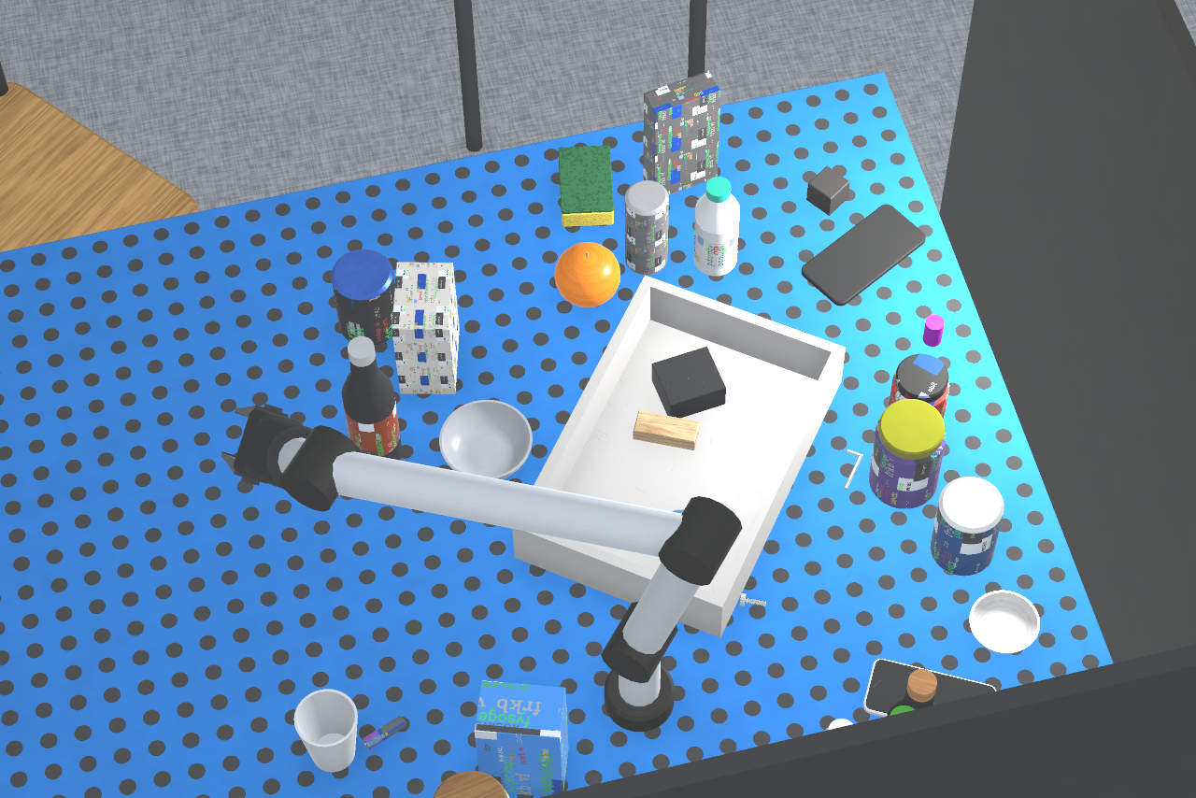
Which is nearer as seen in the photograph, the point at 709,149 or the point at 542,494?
the point at 542,494

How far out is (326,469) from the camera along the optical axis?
9.053 feet

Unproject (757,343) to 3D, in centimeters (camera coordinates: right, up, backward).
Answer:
(19.2, 6.7, -328.3)

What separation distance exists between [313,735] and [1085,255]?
3.536 feet

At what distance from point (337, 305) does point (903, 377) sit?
26.93 inches

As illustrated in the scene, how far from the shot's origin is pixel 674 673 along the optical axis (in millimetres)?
3090

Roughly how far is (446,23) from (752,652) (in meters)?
1.981

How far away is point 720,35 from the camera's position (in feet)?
15.633

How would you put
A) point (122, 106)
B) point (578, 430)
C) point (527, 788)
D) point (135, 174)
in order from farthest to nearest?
1. point (122, 106)
2. point (135, 174)
3. point (578, 430)
4. point (527, 788)

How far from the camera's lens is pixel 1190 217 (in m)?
2.874

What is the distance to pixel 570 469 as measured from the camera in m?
3.224

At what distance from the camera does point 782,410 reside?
10.732 ft

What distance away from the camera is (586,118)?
4671 millimetres

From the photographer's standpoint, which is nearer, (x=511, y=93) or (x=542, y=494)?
(x=542, y=494)

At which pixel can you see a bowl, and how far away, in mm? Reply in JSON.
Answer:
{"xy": [486, 439], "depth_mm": 3253}

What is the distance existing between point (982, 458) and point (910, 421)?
163 millimetres

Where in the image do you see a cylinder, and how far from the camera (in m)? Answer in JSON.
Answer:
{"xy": [933, 330], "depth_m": 3.291}

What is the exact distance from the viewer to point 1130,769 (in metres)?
2.605

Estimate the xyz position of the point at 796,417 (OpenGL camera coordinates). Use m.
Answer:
(0.238, -0.022, -3.266)
